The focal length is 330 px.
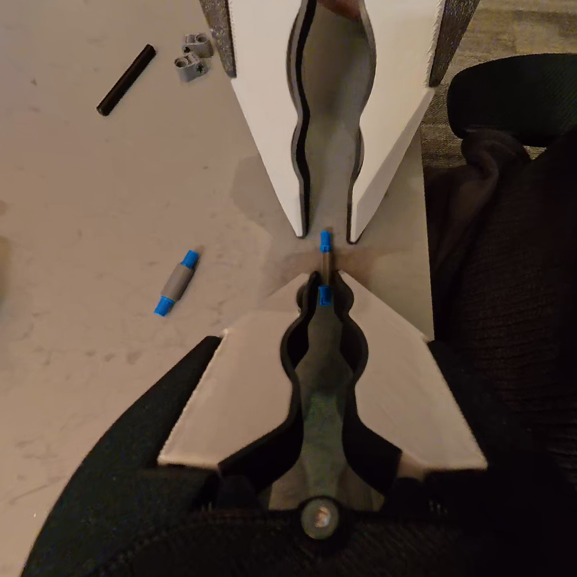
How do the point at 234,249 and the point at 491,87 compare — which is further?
the point at 491,87

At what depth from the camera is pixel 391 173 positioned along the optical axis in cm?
13.2

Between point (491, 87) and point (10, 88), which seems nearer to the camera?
point (10, 88)

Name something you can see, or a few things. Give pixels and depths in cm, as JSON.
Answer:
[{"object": "pale table", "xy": [60, 171], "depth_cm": 17.9}, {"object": "black axle", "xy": [126, 79], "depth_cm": 18.8}]

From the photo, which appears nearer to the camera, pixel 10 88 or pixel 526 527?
pixel 526 527

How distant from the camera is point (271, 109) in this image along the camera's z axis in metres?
0.13

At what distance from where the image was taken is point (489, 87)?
28.4cm

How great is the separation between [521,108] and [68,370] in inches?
14.66

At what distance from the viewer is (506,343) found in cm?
14.9

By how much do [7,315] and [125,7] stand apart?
0.18m

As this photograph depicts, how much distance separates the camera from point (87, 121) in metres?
0.19

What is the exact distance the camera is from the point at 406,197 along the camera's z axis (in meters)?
0.17

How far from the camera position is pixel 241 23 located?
115 millimetres

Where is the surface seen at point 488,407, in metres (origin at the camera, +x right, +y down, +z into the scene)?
(0.046, 0.027, 0.069)

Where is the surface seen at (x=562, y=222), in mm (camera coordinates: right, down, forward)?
(134, -32, 148)

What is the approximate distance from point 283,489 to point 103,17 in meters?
0.26

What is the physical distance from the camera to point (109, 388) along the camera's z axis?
0.15 meters

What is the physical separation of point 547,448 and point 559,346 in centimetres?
4.3
